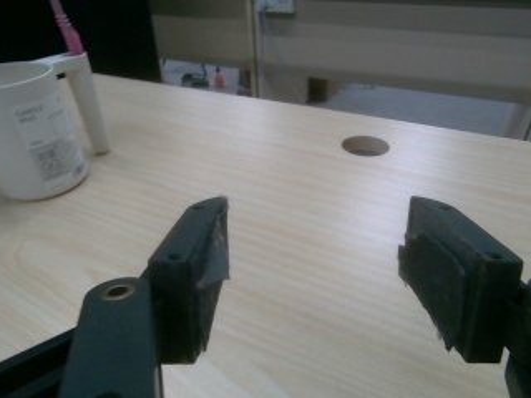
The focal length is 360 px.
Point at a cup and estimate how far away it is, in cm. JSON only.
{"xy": [22, 125], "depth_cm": 26.9}
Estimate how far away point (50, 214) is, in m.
0.29
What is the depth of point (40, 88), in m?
0.27
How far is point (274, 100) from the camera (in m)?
1.92
